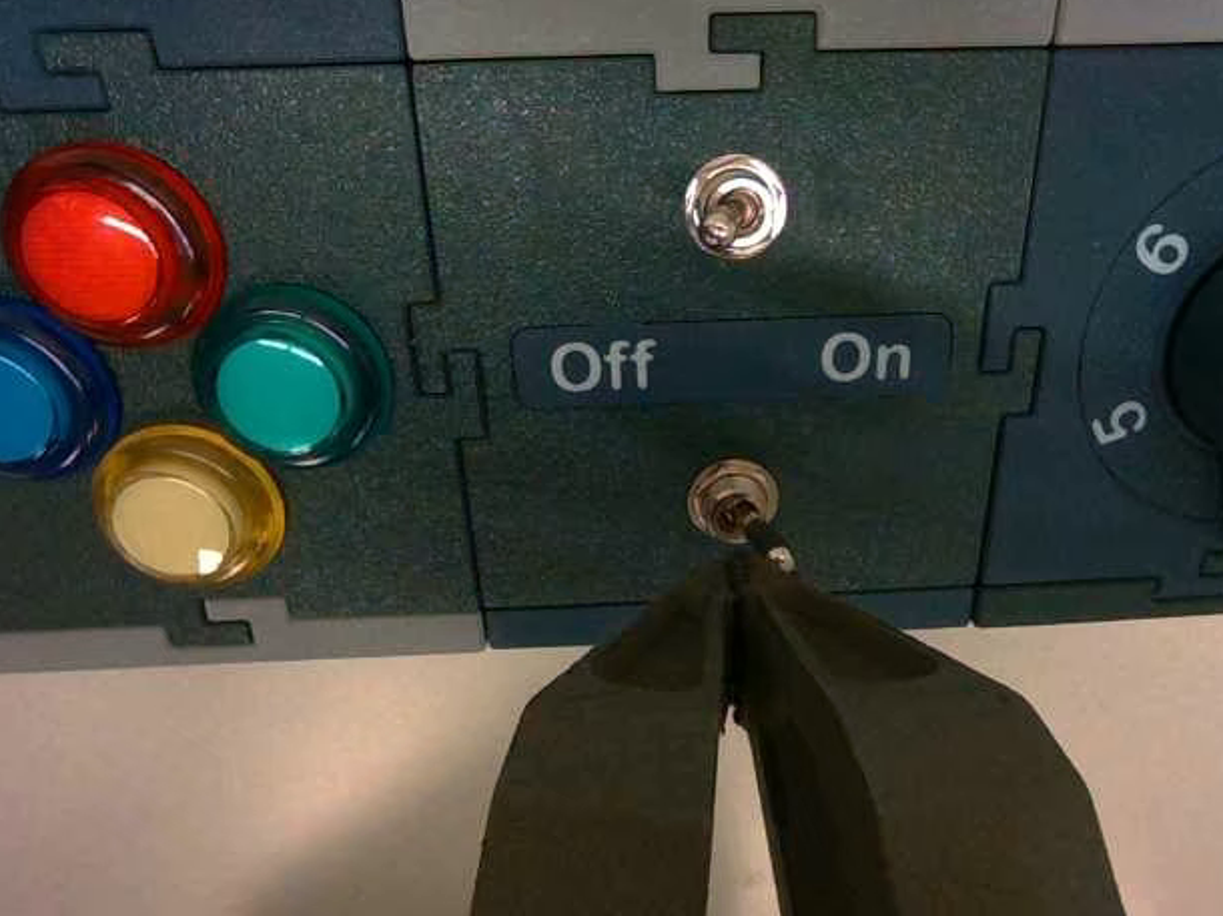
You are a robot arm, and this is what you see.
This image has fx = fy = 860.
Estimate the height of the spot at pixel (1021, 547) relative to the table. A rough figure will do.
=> 9 centimeters
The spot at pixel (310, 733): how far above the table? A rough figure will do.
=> 0 centimeters
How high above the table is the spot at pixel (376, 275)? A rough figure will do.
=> 8 centimeters
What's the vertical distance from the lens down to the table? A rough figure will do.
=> 23 centimeters
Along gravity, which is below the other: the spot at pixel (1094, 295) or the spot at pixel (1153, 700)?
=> the spot at pixel (1153, 700)
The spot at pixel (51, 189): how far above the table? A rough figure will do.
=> 9 centimeters
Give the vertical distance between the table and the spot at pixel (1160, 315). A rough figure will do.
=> 8 centimeters
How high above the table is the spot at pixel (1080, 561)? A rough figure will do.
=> 9 centimeters
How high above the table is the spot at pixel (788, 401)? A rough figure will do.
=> 8 centimeters
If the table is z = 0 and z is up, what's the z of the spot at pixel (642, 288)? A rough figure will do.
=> 8 centimeters
